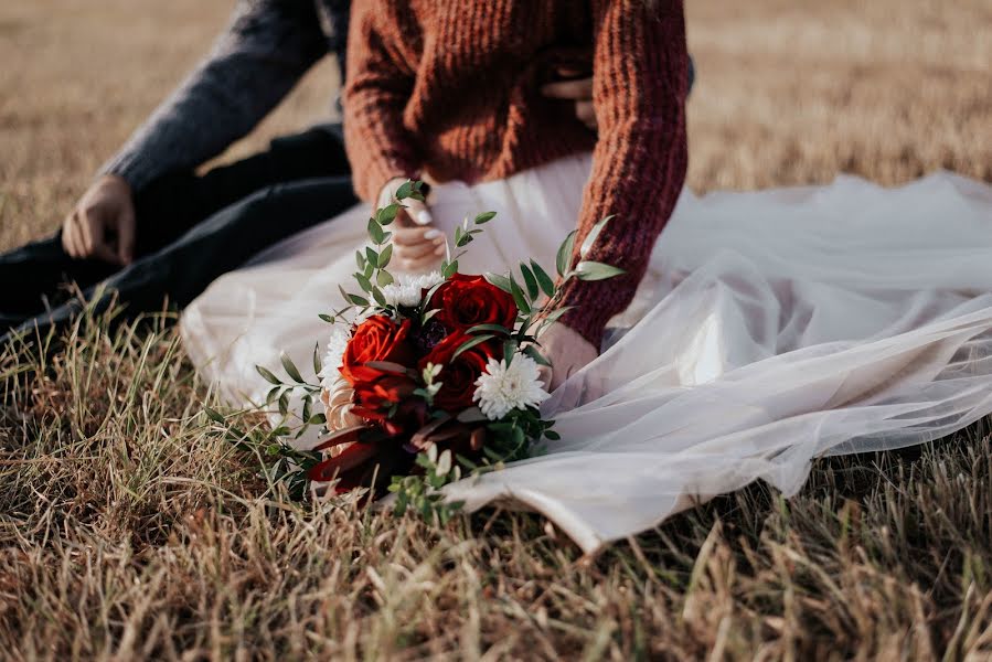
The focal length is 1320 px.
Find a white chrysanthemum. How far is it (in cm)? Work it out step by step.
Location: (509, 387)
Opposite edges: (473, 399), (537, 375)
Size in the image = √((537 - 473)² + (399 - 375)²) = 68 px
True size ≈ 5.6 cm
Distance = focal length × true size / size in the image = 1320 × 5.6 / 68 = 108.7 cm
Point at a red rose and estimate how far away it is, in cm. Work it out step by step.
Location: (472, 303)
Opposite edges: (430, 298), (515, 309)
Size in the image = √((515 - 430)² + (309 - 298)²) = 86 px
True size ≈ 7.2 cm
Distance = focal length × true size / size in the image = 1320 × 7.2 / 86 = 110.5 cm
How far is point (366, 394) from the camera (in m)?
1.077
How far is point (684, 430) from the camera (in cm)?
115.2
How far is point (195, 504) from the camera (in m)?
1.185
